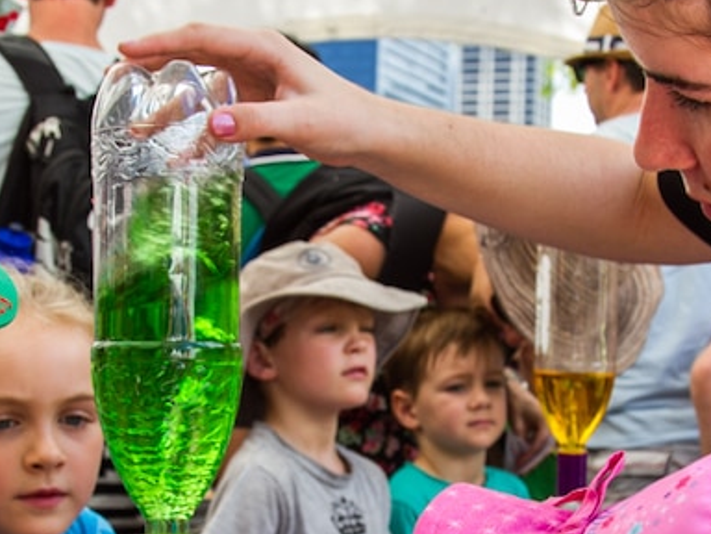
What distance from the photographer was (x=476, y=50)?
14.3 ft

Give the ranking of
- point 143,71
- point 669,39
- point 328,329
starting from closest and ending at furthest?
point 669,39 < point 143,71 < point 328,329

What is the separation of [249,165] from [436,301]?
0.53m

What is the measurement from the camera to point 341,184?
109 inches

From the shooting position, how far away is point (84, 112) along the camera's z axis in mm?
2747

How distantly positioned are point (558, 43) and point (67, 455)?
2665mm

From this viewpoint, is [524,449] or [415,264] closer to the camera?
[415,264]

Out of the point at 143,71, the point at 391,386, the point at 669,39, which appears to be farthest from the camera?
the point at 391,386

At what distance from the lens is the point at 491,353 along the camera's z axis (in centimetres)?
309

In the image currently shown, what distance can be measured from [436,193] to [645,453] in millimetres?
1340

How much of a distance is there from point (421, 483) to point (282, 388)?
1.77ft

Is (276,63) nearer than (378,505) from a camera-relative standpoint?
Yes

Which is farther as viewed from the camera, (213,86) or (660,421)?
(660,421)

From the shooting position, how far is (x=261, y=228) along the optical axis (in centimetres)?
277

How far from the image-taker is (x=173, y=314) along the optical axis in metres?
1.32

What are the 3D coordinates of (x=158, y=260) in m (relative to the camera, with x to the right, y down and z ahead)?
(-0.18, -0.01, 1.34)

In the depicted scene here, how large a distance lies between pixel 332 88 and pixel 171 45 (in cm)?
17

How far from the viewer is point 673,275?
2.88 m

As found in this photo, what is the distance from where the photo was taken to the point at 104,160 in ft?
5.16

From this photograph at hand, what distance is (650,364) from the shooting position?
2908 mm

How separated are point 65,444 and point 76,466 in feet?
0.11

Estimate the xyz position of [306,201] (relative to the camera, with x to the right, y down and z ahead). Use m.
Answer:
(-0.09, -0.12, 2.76)

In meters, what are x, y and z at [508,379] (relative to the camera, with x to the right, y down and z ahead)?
(0.36, 0.27, 3.47)
